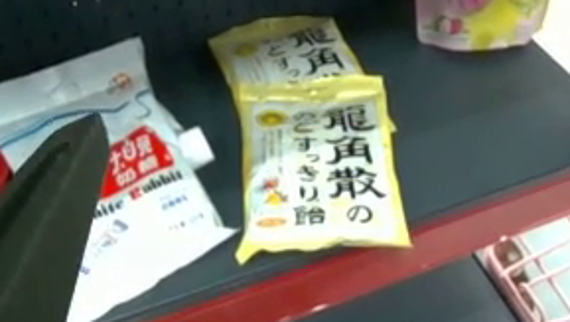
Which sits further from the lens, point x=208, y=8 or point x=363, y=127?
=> point x=208, y=8
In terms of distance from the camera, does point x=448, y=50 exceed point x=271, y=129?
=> Yes
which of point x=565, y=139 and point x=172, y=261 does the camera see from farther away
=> point x=565, y=139
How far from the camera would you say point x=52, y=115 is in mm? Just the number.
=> 531
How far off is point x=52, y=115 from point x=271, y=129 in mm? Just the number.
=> 178
